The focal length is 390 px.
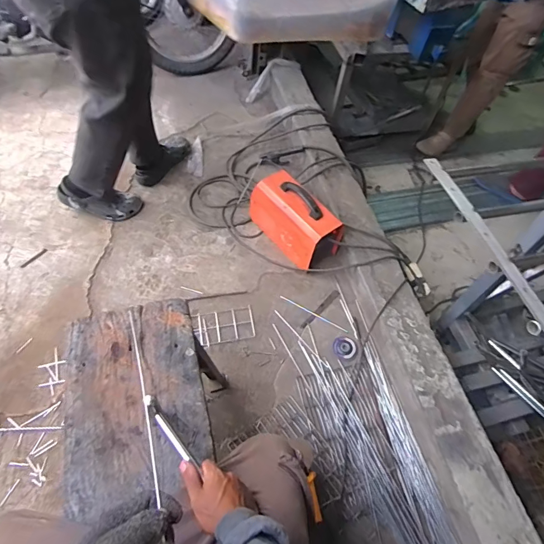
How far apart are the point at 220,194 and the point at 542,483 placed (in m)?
1.381

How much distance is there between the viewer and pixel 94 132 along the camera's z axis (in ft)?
3.885

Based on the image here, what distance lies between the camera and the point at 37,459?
3.315 feet

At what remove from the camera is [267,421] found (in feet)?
3.594

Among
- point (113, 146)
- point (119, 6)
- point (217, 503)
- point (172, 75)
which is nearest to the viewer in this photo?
point (217, 503)

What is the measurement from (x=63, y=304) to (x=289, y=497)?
3.196ft

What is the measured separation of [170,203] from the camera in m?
1.560

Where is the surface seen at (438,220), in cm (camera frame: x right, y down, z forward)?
(83.5, -25.6, 194.6)

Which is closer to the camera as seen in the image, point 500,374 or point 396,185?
point 500,374

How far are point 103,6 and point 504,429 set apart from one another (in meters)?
1.647

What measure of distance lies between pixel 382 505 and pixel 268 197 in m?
0.983

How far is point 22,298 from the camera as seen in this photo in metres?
1.271

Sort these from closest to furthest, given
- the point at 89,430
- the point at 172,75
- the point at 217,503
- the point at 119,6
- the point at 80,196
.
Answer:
the point at 217,503
the point at 89,430
the point at 119,6
the point at 80,196
the point at 172,75

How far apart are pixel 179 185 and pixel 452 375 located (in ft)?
4.035

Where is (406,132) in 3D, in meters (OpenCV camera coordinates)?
(0.789, -0.819, 2.272)

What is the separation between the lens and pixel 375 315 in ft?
3.987

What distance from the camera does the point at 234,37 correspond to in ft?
2.685

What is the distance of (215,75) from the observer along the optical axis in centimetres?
204.0

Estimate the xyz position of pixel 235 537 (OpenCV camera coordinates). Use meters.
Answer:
(-0.047, 0.345, 0.504)

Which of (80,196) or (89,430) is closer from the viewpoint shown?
(89,430)

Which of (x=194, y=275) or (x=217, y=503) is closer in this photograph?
(x=217, y=503)

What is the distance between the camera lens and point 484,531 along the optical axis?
2.978ft

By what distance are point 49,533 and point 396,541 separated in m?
0.777
